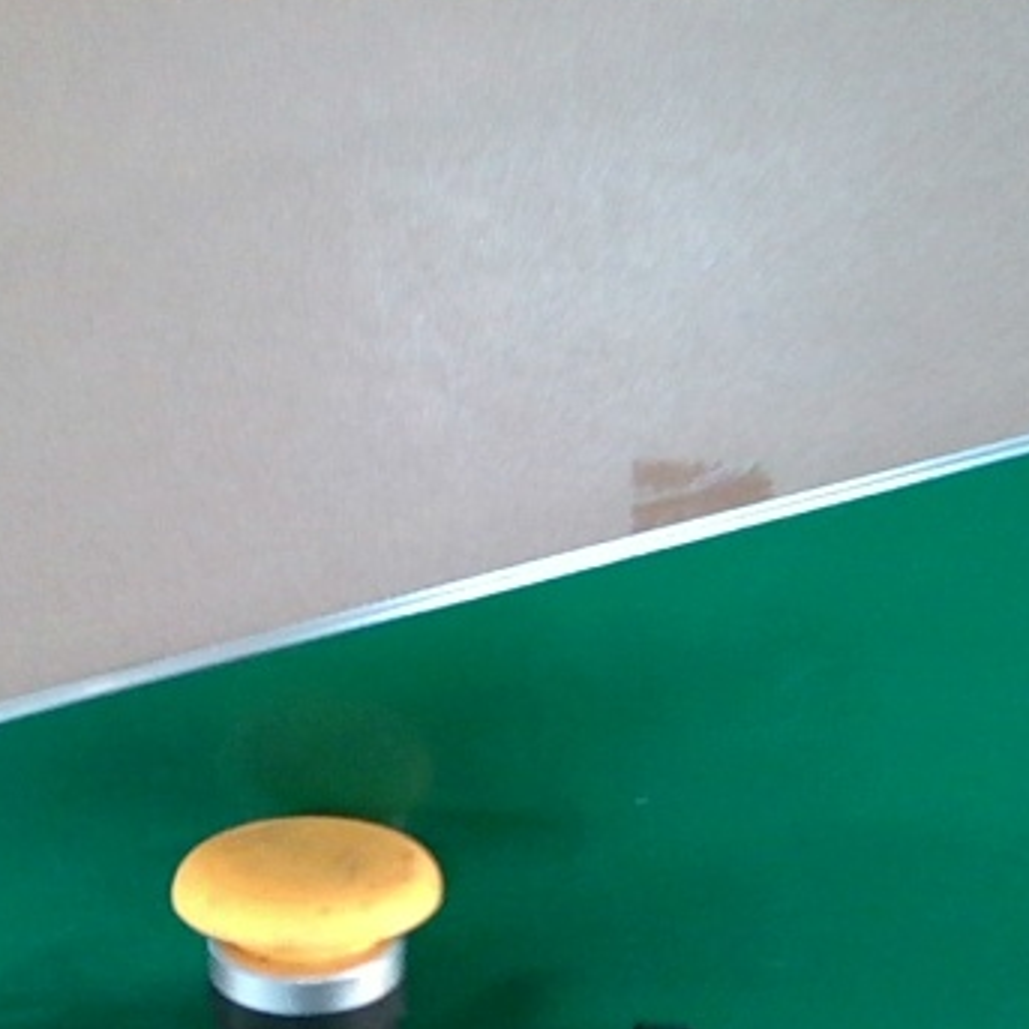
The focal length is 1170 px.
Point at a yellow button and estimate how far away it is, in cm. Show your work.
Position in the image: (310, 901)
Endpoints: (172, 897), (442, 897)
Apparent size = 442 - 172 = 270 px
Real size ≈ 3.8 cm
Depth = focal length × real size / apparent size = 1170 × 3.8 / 270 = 16.5 cm
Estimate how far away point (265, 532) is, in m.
0.26
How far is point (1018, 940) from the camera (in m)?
0.18
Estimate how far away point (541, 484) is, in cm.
25.0
